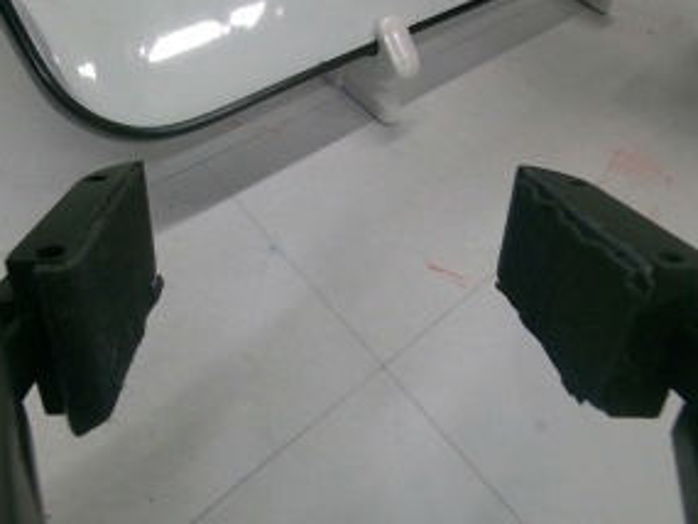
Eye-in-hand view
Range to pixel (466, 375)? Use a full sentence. From the viewpoint of this photo, pixel (466, 375) is 16.1 centimeters away.
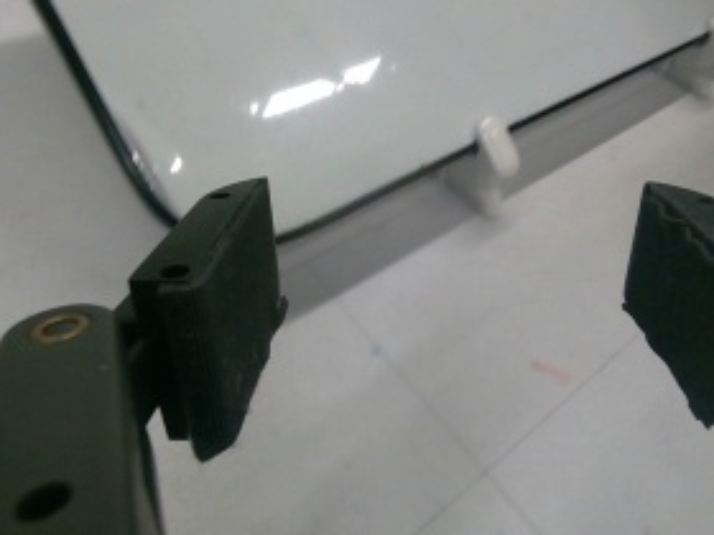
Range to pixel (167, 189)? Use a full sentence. From the viewpoint of this photo, pixel (167, 189) is 15.2 centimeters away.
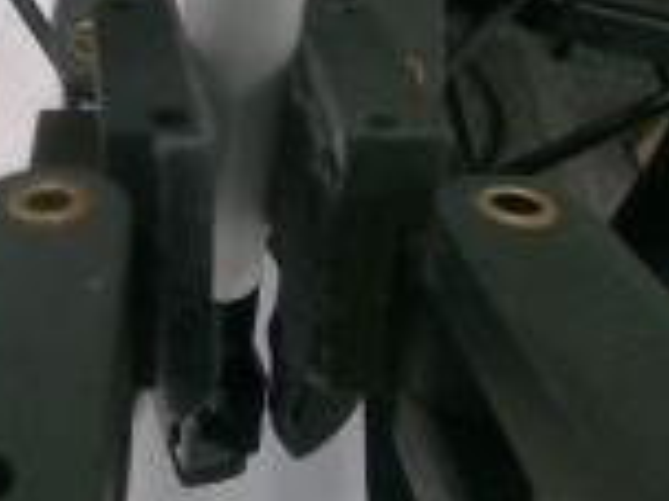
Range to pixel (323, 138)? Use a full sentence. From the viewpoint of this photo, pixel (323, 138) is 8.9 centimeters away.
